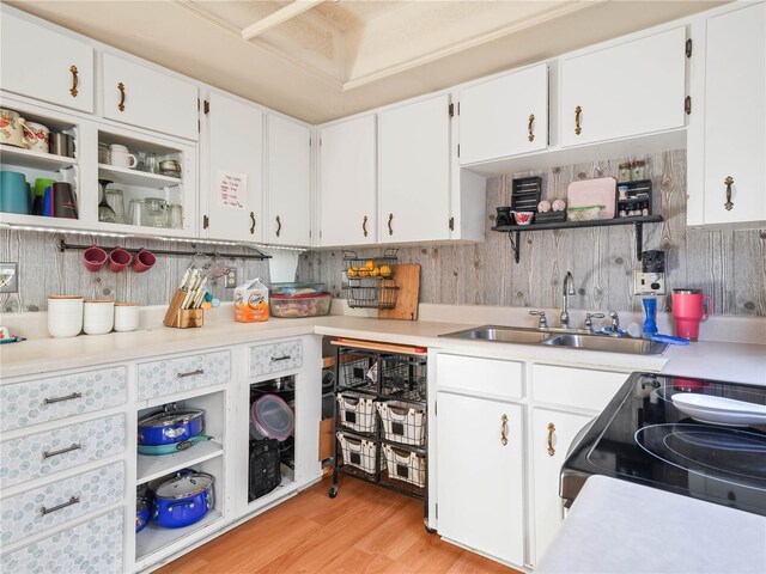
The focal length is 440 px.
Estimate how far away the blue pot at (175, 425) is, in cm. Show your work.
Endpoints: (137, 430), (205, 423)
Actual span ≈ 30.4 cm
Span in pixels = √((205 − 137)² + (430 − 423)²) = 68 px
Distance = focal length × actual span ÷ span in pixels = 440 × 30.4 ÷ 68 = 196.7 cm
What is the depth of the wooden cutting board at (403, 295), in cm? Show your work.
Endpoints: (399, 263), (399, 320)
Actual span ≈ 35.7 cm
Span in pixels = 320 − 263 = 57 px
Distance = focal length × actual span ÷ span in pixels = 440 × 35.7 ÷ 57 = 275.6 cm
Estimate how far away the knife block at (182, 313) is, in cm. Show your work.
Endpoints: (164, 317), (203, 317)
Actual span ≈ 20.1 cm
Span in pixels = 203 − 164 = 39 px
Distance = focal length × actual span ÷ span in pixels = 440 × 20.1 ÷ 39 = 226.8 cm
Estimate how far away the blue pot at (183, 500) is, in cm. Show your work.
Endpoints: (153, 501), (214, 501)
Actual span ≈ 27.2 cm
Span in pixels = 214 − 153 = 61 px
Distance = focal length × actual span ÷ span in pixels = 440 × 27.2 ÷ 61 = 196.2 cm
